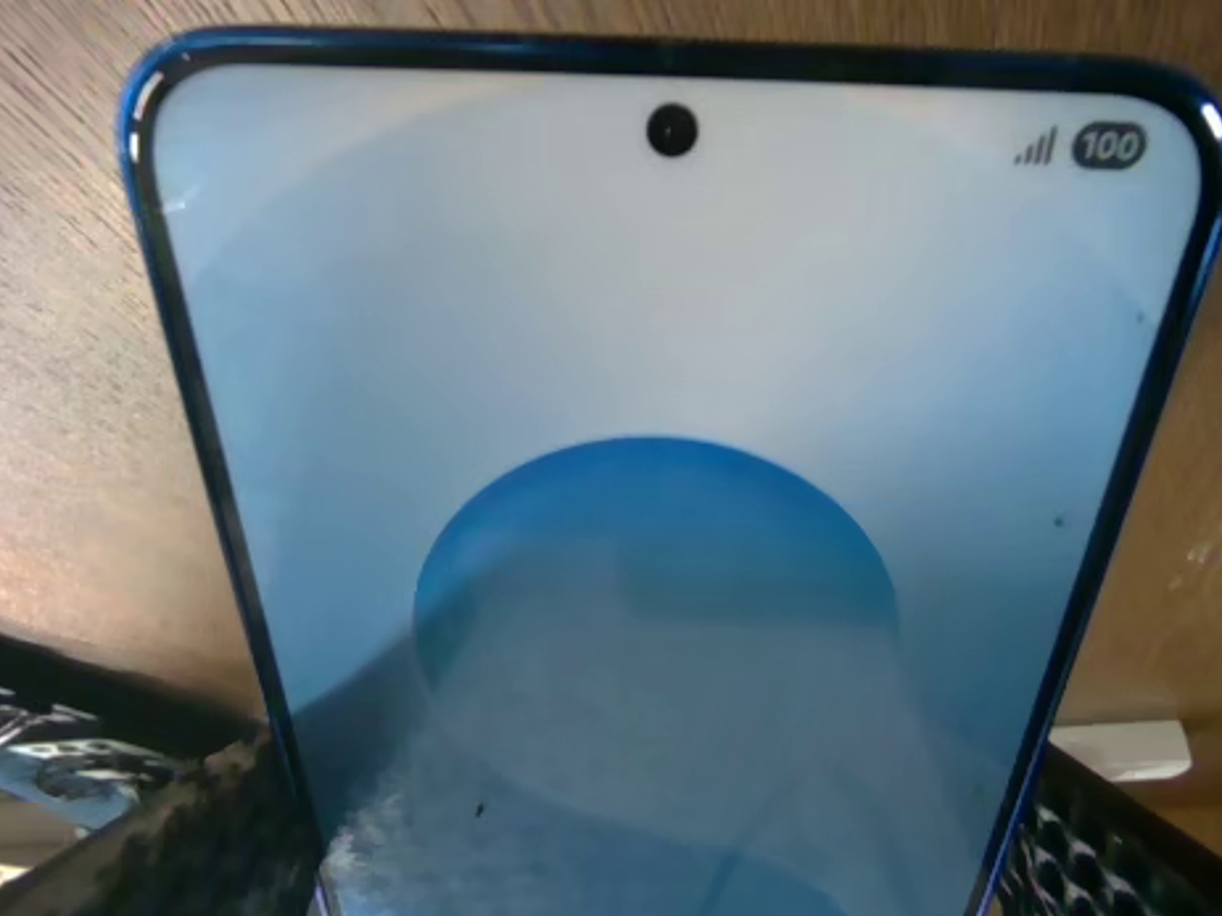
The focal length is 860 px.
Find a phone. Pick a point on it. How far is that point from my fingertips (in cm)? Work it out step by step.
Where the fingertips would meet: pixel (663, 780), depth ≈ 9.5 cm
Phone: pixel (679, 328), depth ≈ 6.3 cm
Ahead = object depth − fingertip depth = 6.3 − 9.5 = -3.2 cm
Right of the fingertips ≈ 0.2 cm
Down from the fingertips ≈ -4.5 cm
Distance = √(ahead² + right² + down²) = √((-3.2)² + 0.2² + (-4.5)²) = 5.5 cm
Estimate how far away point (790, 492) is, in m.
0.069
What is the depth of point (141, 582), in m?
0.315
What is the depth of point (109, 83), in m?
0.136
